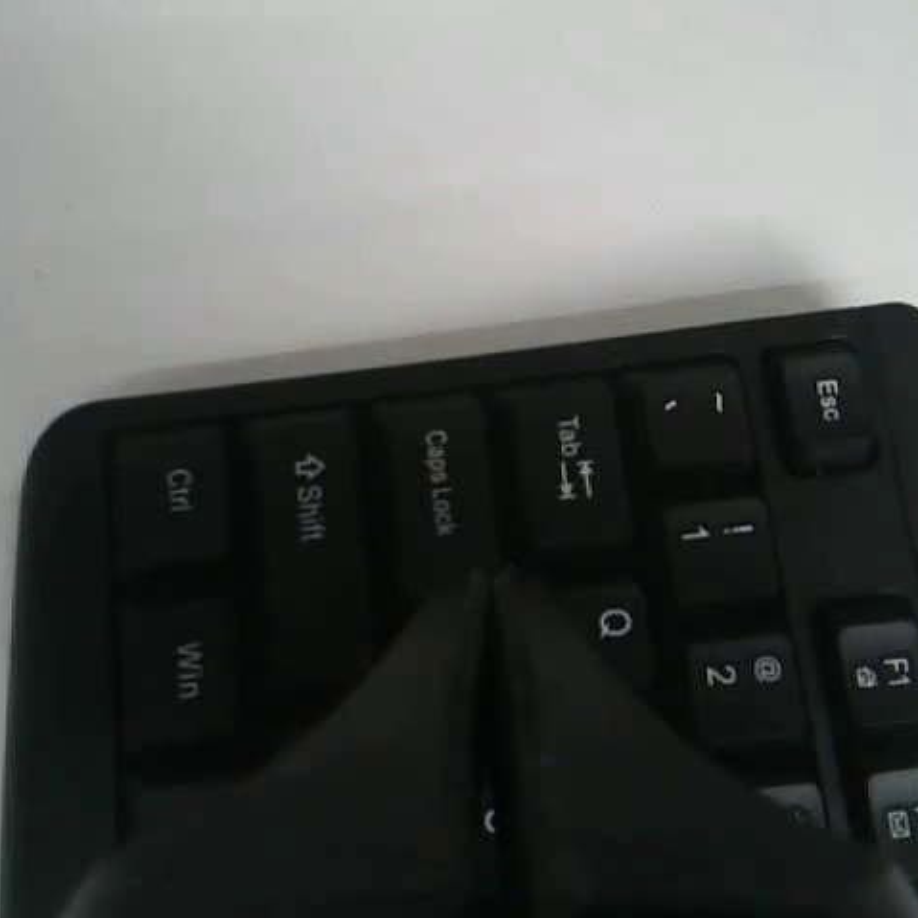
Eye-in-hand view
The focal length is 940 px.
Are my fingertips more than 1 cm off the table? yes
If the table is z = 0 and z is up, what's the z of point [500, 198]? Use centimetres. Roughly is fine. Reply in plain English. Relative to the table, the height of point [500, 198] is 0 cm.
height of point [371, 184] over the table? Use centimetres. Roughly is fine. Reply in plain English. Point [371, 184] is 0 cm above the table.
